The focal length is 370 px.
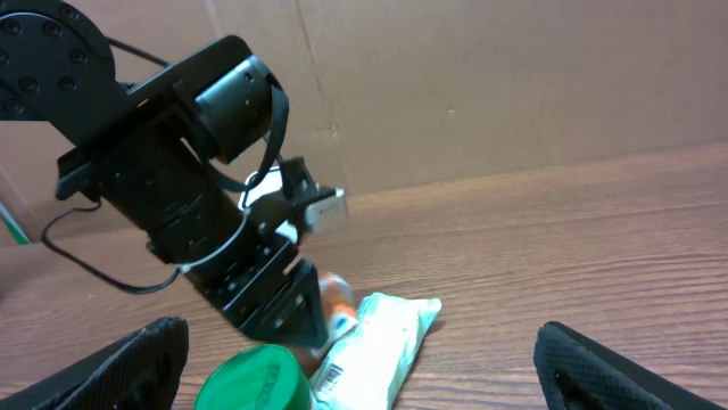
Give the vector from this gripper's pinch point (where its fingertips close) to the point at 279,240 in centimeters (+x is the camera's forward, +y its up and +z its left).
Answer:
(16.2, 0.9, 5.6)

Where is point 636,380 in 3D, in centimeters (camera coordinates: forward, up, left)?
(6.3, -3.1, -4.8)

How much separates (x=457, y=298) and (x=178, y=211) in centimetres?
26.5

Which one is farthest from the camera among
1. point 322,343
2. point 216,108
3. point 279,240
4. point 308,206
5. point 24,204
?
point 24,204

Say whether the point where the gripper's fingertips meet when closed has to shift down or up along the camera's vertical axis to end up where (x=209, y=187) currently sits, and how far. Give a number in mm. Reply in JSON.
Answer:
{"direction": "up", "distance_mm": 45}

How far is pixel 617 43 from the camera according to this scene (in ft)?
1.61

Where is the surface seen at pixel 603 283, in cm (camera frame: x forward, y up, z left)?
(33.7, -7.3, -22.4)

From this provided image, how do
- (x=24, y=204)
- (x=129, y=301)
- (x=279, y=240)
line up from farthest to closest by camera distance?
1. (x=24, y=204)
2. (x=129, y=301)
3. (x=279, y=240)

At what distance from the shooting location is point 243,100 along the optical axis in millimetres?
232

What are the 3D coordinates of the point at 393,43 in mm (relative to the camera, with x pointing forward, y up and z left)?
(541, 235, -48)

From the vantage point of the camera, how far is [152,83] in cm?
20.5

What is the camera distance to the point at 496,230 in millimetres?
454

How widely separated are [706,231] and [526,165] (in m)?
0.25

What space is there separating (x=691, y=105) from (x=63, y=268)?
41.46 inches

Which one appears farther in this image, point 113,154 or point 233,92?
point 233,92

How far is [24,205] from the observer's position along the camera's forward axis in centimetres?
84.5

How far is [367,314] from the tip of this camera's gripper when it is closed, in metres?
0.25

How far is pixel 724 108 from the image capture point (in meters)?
0.50

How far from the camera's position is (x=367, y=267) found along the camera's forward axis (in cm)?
45.0

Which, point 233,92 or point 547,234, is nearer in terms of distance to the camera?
point 233,92

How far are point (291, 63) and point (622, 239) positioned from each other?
503mm

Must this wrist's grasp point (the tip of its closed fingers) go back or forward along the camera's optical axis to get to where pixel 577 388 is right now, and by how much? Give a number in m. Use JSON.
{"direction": "back", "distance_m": 0.017}

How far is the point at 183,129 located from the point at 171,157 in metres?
0.02

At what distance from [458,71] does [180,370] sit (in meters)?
0.54

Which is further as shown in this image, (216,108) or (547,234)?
(547,234)

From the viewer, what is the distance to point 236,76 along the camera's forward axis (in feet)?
0.76

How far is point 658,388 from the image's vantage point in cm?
6.0
